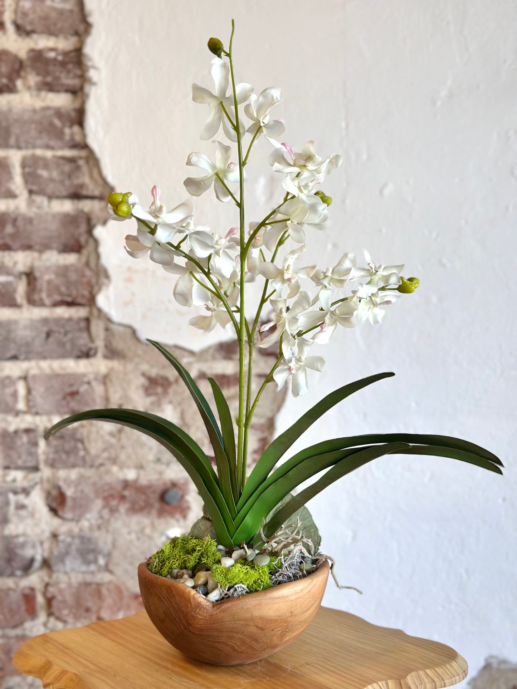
the depth at the orchid plant at (283, 328)? Answer in a sentence.
Answer:
The orchid plant at (283, 328) appears at a camera distance of 1.049 m.
What's the camera depth reading for the bowl rim at (234, 600)? Answer in a sentence.
Answer:
The camera's distance to the bowl rim at (234, 600) comes out to 0.972 m.
the depth at the long green leaf at (176, 448)? Answer in a sentence.
Answer:
The long green leaf at (176, 448) sits 1.091 m from the camera.
